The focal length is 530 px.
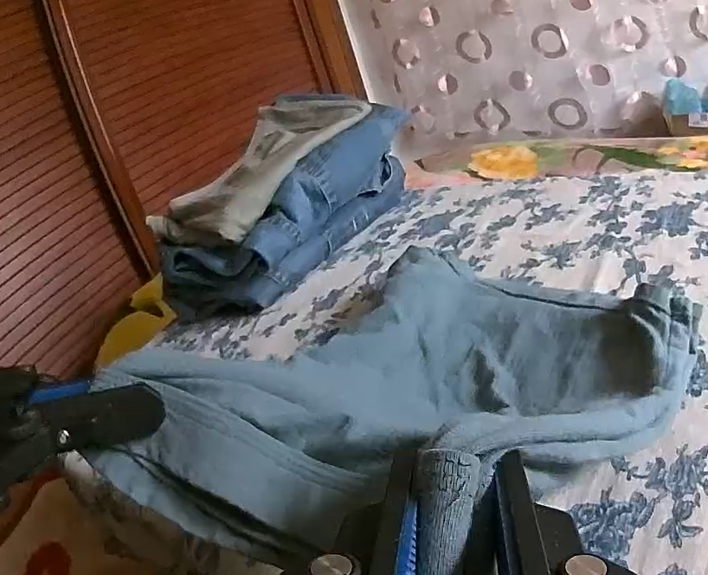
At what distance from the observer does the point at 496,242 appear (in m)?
0.471

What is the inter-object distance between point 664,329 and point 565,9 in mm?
2007

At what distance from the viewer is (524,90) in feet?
6.797

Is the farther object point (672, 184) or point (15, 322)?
point (15, 322)

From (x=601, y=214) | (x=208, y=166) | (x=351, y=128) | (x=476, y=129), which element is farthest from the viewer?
(x=476, y=129)

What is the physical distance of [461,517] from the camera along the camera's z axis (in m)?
0.100

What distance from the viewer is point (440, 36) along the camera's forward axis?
2.133 meters

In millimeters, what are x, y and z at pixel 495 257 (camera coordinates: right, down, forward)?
(118, -26, 446)

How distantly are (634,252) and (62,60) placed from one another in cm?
98.2

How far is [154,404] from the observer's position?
19.0 centimetres

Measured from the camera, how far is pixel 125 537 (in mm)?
351

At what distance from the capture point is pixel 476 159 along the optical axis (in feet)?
4.773

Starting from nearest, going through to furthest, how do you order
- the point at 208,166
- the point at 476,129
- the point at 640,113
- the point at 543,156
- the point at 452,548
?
the point at 452,548, the point at 208,166, the point at 543,156, the point at 640,113, the point at 476,129

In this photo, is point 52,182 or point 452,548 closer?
point 452,548

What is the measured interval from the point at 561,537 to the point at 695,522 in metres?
0.159

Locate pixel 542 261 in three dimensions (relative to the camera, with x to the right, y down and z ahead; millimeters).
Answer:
(150, -23, 418)

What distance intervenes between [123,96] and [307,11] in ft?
2.005

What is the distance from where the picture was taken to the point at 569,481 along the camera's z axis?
0.229 m

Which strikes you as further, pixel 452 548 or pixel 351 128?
pixel 351 128

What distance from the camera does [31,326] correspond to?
83.2 cm

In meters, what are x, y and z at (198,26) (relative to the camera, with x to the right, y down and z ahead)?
(-0.367, -0.583, 1.087)

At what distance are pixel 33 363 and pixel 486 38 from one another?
1.986m

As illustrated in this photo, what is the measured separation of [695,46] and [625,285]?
1.876 m
